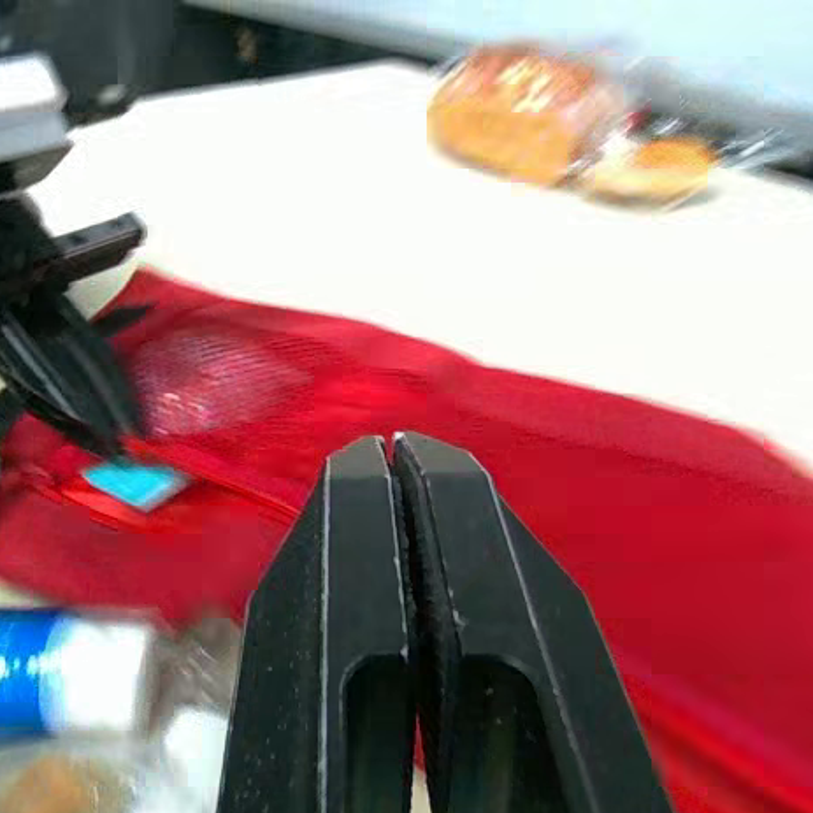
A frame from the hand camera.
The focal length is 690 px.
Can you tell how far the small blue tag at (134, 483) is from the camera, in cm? 22.1 centimetres or so.
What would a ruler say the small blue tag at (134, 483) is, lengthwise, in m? It's about 0.032 metres long.
